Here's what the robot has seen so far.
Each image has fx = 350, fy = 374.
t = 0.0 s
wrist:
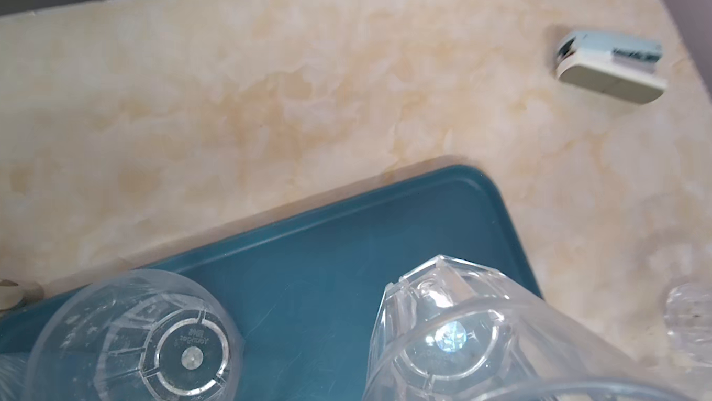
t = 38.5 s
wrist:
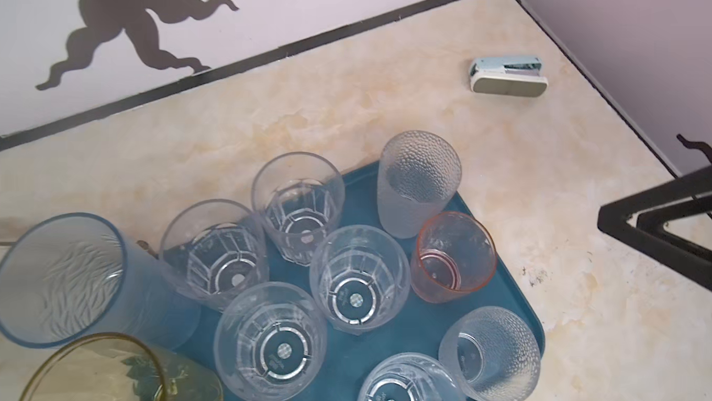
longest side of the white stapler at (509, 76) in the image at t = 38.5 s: 10.5 cm
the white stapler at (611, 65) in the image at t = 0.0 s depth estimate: 32.4 cm
